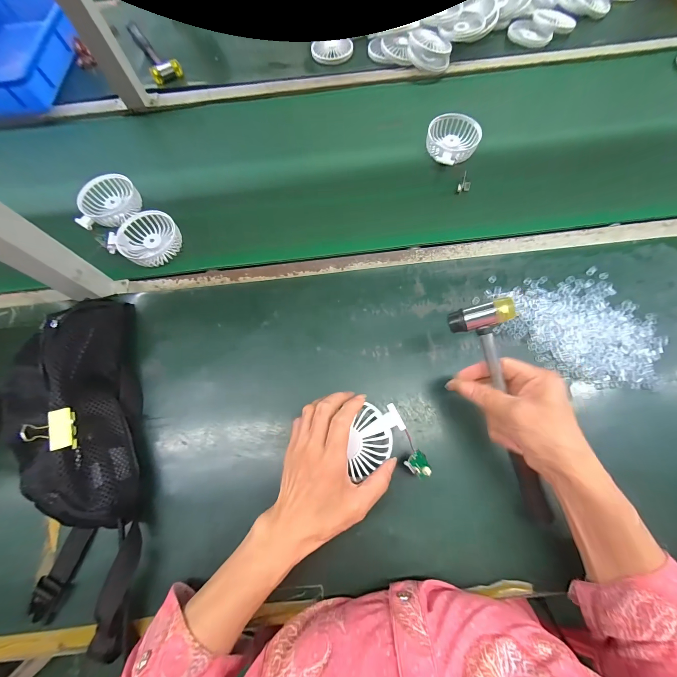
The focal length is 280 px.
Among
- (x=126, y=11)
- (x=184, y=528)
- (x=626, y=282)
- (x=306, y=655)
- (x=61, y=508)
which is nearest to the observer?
(x=306, y=655)

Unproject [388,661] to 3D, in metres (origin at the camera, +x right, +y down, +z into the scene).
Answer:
(0.038, 0.242, 0.214)

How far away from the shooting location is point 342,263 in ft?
1.42

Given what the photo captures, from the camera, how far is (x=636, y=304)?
0.39 m

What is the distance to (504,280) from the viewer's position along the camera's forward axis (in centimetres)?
41.2

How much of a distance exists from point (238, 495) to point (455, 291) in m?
0.39

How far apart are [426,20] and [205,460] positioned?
876 millimetres

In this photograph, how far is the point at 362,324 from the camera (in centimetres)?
40.0

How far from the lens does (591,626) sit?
26.5cm

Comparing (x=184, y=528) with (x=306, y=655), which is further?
(x=184, y=528)

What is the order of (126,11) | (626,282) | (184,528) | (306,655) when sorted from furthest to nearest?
1. (126,11)
2. (626,282)
3. (184,528)
4. (306,655)

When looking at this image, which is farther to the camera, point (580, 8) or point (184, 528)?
point (580, 8)

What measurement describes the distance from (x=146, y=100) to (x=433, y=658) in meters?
0.91

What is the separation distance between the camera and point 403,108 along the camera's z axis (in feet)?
2.19

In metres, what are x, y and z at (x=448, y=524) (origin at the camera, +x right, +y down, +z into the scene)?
(0.126, 0.211, 0.324)

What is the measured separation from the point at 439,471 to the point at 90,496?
37.7 centimetres

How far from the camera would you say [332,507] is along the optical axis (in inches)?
10.32

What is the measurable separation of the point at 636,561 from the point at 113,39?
966 millimetres

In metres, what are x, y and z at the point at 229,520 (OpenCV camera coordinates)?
(-0.128, 0.213, 0.333)

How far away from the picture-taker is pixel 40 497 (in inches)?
11.64

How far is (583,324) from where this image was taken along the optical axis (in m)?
0.38

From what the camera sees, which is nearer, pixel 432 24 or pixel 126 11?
pixel 432 24

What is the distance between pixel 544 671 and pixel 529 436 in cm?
16.1
